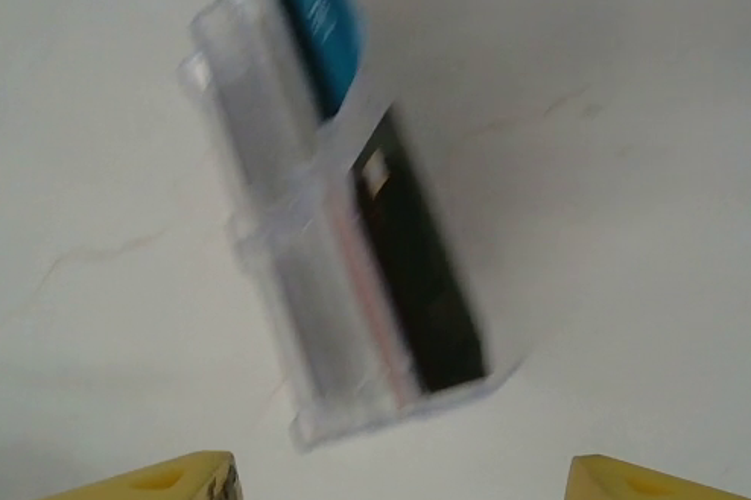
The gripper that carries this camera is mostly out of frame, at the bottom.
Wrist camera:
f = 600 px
In this camera frame, the fingers aim at the blue credit card @ (316, 5) once they move up.
Relative to the end effector, the blue credit card @ (316, 5) falls on the left.
The fingertips would draw level with the blue credit card @ (316, 5) after a forward move of 6 inches.
